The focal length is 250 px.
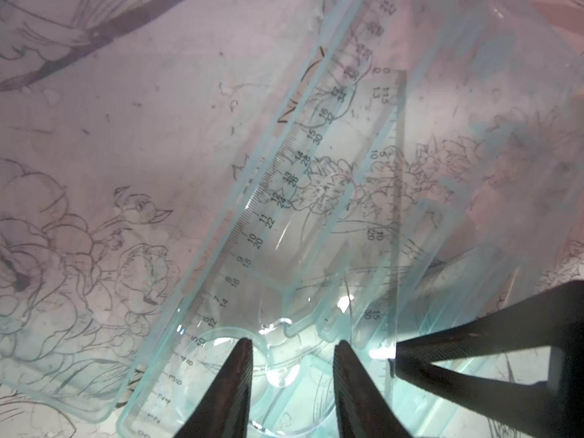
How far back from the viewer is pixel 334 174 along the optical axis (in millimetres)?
118

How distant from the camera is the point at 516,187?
5.09 inches

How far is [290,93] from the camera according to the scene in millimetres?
111

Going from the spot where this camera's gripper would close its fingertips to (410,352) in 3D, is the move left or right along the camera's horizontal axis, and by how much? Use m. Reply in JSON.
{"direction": "right", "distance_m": 0.053}

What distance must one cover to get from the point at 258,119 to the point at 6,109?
10.1cm

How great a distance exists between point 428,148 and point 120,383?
185 millimetres

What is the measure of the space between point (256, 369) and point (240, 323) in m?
0.024

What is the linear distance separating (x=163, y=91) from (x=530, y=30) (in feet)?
0.589

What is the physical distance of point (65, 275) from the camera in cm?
11.1

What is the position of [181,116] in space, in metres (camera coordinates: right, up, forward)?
(-0.048, 0.042, 0.108)

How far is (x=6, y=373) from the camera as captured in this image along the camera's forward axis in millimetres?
114

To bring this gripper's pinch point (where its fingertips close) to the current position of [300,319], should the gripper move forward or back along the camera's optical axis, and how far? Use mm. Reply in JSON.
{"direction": "forward", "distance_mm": 29}

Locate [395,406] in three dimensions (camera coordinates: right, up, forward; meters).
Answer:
(0.058, -0.098, 0.138)

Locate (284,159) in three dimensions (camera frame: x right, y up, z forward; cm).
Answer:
(-0.3, 2.6, 11.4)

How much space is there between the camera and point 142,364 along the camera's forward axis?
0.120 m

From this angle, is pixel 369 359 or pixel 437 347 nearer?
pixel 437 347

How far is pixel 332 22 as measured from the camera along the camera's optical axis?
0.109 metres

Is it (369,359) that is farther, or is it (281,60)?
(369,359)

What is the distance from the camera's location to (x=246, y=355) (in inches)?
3.35

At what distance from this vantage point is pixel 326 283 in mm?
124

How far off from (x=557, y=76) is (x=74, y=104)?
0.232m

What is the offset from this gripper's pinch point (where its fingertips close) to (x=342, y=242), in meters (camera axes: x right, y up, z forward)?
(0.024, 0.038, 0.027)

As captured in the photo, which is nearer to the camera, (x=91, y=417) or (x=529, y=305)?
(x=529, y=305)

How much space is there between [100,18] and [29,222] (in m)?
0.086

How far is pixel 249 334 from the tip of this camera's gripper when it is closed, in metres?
0.035
